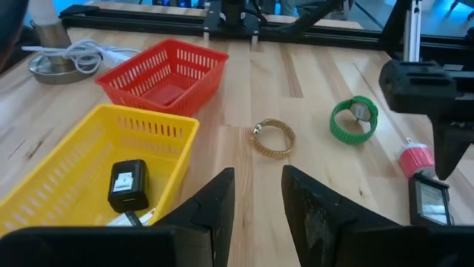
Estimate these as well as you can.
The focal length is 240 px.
> Which side of the yellow basket at (121,133) would you tap to send it toward the middle of the picture, right or left?
1: right
2: left
2
> If someone named the wrong side of the black charger at (129,177) for the pink charger at (415,156) from the camera's view, which side would a correction say: right or left?
1: right
2: left
1
> If x increases rightward in the image, is the image x of the pink charger at (415,156) minus the image x of the black charger at (129,177) negative or positive?
1: negative
2: positive
2
> Would you need to subtract from the yellow basket at (121,133)'s x-coordinate to reach the centre's x?
1: yes
2: no
2
